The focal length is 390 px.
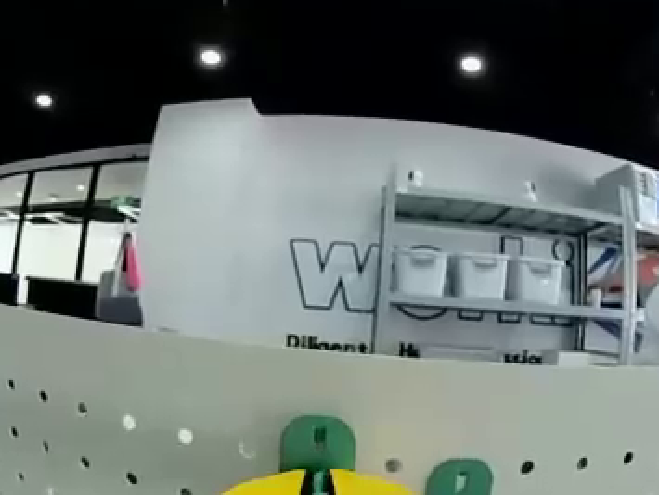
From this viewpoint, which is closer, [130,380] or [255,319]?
[130,380]

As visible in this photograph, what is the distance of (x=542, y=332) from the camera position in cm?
237.5

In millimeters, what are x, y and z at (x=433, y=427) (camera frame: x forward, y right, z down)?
(120, 36, 60)

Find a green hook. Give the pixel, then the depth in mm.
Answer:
(318, 444), 118 mm

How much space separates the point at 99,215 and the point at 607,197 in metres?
4.277

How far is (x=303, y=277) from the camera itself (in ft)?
8.399

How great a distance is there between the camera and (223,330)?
2.406 meters

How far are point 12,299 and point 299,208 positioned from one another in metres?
2.129

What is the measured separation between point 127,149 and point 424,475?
404.9 cm

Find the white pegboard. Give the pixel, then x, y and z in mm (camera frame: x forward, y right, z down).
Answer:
(52, 462), at (128, -129, 96)

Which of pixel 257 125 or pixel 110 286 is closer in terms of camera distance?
pixel 110 286

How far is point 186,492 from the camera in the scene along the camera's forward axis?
0.402 feet

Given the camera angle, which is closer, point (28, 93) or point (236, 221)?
point (236, 221)

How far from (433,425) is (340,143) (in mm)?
2737

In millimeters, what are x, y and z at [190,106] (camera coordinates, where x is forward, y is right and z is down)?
(2685, -1024, -1079)

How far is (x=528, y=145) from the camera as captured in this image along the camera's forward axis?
2663mm

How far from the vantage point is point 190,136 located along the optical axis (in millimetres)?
2634

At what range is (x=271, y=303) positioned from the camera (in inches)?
100.04

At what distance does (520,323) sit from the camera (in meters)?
2.399
